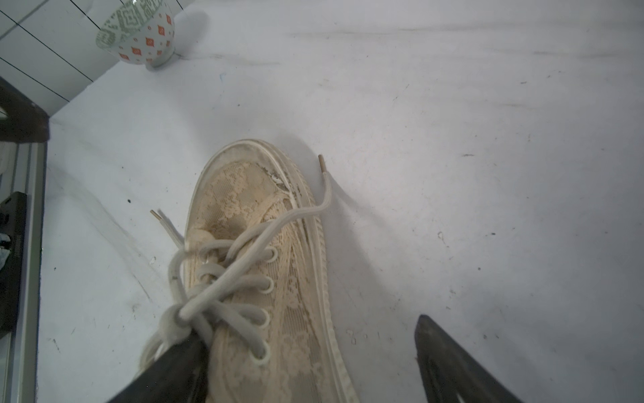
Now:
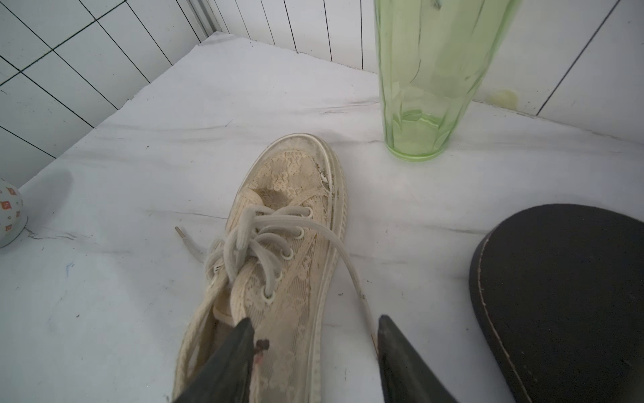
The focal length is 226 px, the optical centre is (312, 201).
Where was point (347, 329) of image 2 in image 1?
[529, 111]
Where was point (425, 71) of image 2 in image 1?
out of view
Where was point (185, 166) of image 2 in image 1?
[325, 0]
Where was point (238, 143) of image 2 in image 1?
out of view
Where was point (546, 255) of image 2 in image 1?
out of view
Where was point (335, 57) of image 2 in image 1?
out of view
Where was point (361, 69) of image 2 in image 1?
out of view
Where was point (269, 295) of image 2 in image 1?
moved
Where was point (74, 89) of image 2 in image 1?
out of view
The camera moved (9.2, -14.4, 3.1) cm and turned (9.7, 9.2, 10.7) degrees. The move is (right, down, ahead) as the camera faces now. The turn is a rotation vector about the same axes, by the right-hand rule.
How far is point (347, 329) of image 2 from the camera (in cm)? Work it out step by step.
In image 1: (529, 111)
Lens distortion: small, but non-square pixels can throw off triangulation
Depth ≈ 16.5 cm
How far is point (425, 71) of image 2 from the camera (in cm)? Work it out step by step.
In image 1: out of view, so can't triangulate
Depth ≈ 14.2 cm
